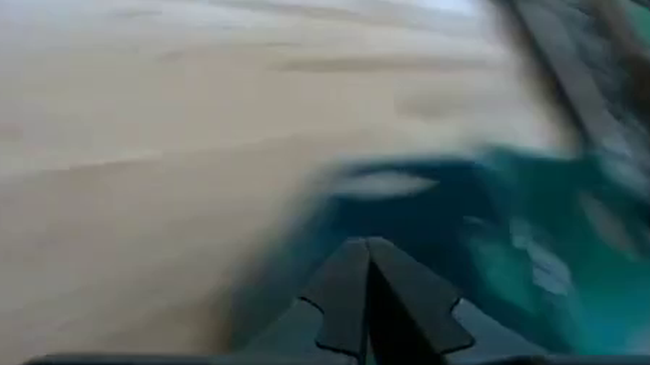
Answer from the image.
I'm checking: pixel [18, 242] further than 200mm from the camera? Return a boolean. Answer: False
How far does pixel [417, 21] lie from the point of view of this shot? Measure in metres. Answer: 0.436m or so.
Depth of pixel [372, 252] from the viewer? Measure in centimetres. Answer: Pixel [372, 252] sits about 9.5cm away.
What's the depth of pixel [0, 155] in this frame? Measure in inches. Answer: About 6.7in from the camera.
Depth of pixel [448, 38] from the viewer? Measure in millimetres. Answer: I'd say 464mm.
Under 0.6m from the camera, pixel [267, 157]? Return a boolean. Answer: True
